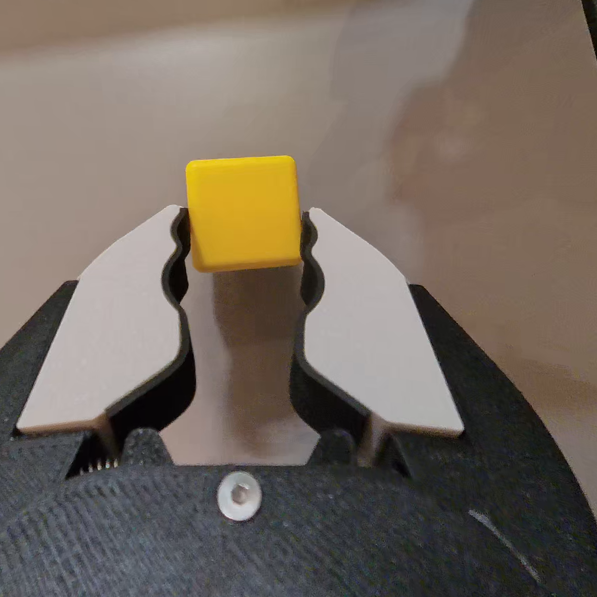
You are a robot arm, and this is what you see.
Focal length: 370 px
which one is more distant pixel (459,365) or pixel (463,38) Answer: The farther one is pixel (463,38).
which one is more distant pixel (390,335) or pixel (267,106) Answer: The farther one is pixel (267,106).
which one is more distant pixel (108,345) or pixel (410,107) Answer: The farther one is pixel (410,107).
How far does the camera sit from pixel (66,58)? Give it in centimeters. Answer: 17.1 cm from the camera.
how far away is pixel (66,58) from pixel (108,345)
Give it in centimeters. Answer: The distance is about 19.3 cm.
